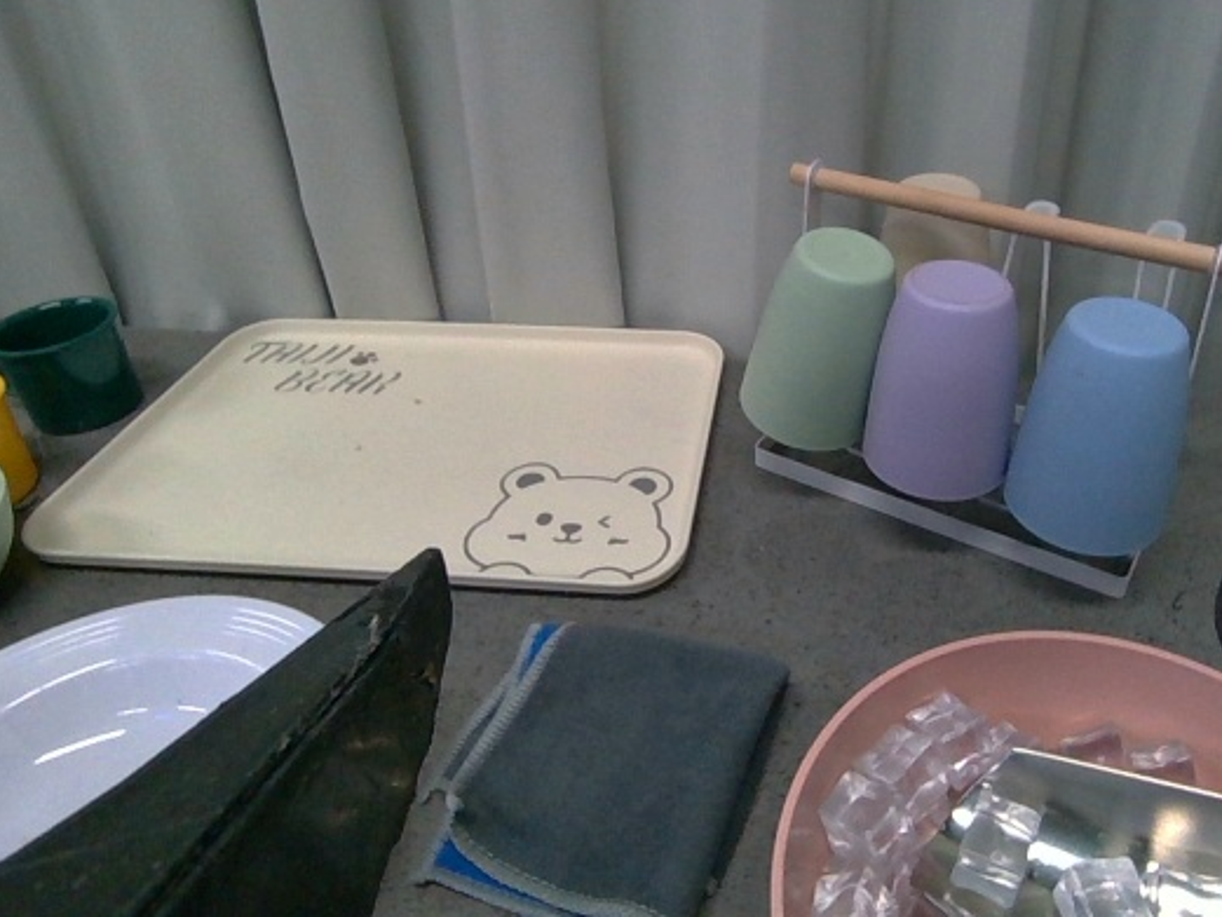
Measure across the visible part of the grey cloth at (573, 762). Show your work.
True span ≈ 12.5 cm
Endpoints: (467, 730), (742, 815)
Span in the image = sqrt((742 - 467)^2 + (815 - 730)^2) = 288 px
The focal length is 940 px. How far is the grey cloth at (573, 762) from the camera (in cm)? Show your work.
Depth = focal length * true span / span in the image = 940 * 12.5 / 288 = 40.8 cm
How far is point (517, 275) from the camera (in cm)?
69.6
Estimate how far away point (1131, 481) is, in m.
0.42
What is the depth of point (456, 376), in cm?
68.4
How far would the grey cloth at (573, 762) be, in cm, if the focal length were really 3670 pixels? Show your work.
Depth = focal length * true span / span in the image = 3670 * 12.5 / 288 = 159.3 cm
